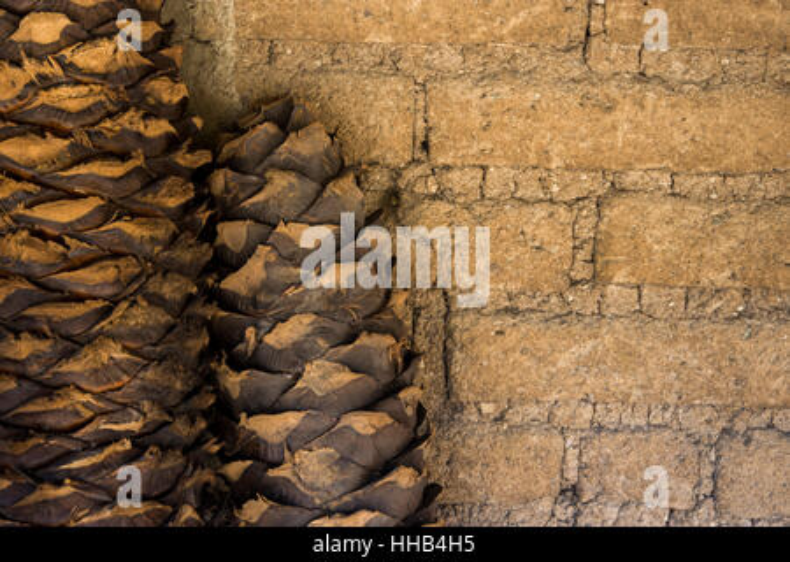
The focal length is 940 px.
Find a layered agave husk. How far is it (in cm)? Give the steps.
Pixel: (306, 345)
Edge pixels: (264, 106), (341, 524)
Apparent size = √((341 - 264)² + (524 - 106)²) = 425 px
Physical size ≈ 44.3 cm
Distance from the camera = focal length · physical size / apparent size = 940 · 44.3 / 425 = 98.0 cm
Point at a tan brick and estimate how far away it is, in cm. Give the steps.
Pixel: (344, 108)
Edge pixels: (241, 67), (413, 134)
Apparent size = √((413 - 241)² + (134 - 67)²) = 185 px
Physical size ≈ 21.8 cm
Distance from the camera = focal length · physical size / apparent size = 940 · 21.8 / 185 = 110.8 cm
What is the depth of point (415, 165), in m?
1.120
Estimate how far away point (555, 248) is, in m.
1.128
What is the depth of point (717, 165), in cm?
111.6
